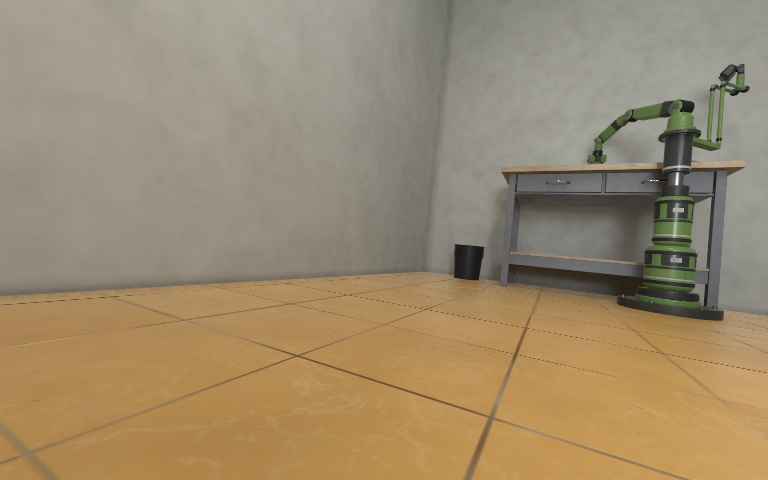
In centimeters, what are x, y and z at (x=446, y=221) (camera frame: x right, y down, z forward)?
(57.9, -17.1, 299.3)

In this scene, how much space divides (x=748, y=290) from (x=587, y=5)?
7.746 feet

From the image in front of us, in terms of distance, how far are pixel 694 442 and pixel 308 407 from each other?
1.444 ft

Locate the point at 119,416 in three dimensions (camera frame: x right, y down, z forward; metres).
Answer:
(-0.254, 0.169, 0.310)

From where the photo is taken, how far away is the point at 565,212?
8.381ft

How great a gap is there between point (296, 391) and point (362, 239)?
162.8 centimetres

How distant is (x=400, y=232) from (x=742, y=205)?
2241 mm

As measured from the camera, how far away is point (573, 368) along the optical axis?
0.59 metres

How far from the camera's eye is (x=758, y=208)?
206.1 centimetres

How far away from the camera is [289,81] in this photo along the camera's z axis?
1383 mm

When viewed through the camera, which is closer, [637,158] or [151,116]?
[151,116]

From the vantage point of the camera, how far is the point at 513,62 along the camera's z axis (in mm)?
2813

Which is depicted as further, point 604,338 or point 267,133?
point 267,133

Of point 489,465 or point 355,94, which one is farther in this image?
point 355,94

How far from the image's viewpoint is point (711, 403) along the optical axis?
0.49 metres

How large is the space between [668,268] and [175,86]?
2.25 m

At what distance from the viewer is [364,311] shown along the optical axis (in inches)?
36.18

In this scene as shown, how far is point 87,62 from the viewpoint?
79.7cm

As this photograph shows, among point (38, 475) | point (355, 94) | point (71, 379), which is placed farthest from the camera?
point (355, 94)

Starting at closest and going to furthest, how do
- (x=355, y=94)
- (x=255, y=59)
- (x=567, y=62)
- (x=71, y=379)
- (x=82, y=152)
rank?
(x=71, y=379) → (x=82, y=152) → (x=255, y=59) → (x=355, y=94) → (x=567, y=62)

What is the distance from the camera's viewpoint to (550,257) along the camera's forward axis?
82.95 inches

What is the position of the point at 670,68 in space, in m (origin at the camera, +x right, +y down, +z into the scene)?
(2.051, -1.228, 2.312)

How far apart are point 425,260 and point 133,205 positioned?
2.43 m
